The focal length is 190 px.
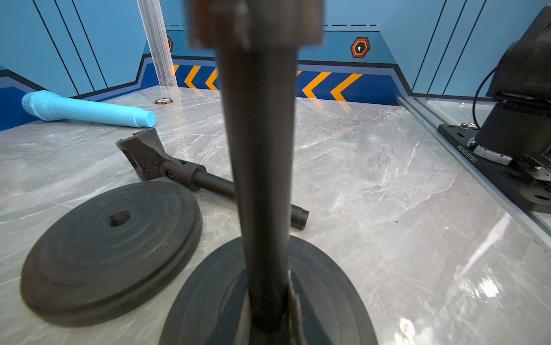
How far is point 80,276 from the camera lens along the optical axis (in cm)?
11.4

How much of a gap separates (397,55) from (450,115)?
0.618 ft

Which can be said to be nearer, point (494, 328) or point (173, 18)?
point (494, 328)

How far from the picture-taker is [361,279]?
0.443 feet

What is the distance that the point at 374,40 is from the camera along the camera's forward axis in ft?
1.579

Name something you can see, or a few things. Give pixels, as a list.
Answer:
- black pole [262, 167]

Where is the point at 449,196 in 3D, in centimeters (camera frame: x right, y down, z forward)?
(19.3, 2.8, 20.6)

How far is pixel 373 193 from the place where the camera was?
209 mm

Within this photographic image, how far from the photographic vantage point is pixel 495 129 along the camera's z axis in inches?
9.65

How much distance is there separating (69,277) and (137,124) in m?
0.275

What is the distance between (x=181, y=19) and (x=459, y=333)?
795 millimetres

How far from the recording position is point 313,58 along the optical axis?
1.765 ft

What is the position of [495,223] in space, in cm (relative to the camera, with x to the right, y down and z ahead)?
(20.8, 4.7, 17.8)

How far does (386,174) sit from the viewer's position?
0.239 meters

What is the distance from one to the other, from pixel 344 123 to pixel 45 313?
40.6 cm

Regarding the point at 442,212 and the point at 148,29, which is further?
the point at 148,29

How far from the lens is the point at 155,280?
0.122 metres

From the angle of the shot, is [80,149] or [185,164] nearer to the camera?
[185,164]
